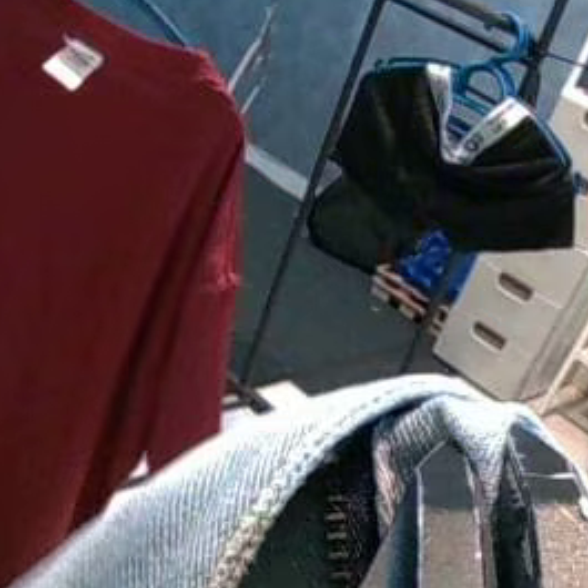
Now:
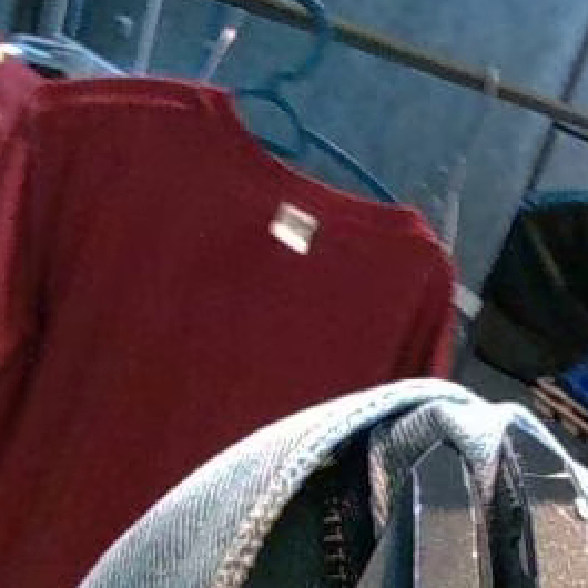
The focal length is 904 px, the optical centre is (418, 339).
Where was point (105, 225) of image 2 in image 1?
out of view
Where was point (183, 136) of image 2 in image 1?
out of view
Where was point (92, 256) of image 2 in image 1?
out of view
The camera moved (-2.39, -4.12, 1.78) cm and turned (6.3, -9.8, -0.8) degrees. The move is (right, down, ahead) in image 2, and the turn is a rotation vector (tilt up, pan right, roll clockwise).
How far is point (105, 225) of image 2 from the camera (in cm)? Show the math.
Match in image 1: out of view, so can't triangulate
Estimated depth ≈ 63.5 cm
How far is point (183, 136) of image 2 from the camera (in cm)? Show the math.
Match in image 1: out of view, so can't triangulate
Estimated depth ≈ 62.3 cm
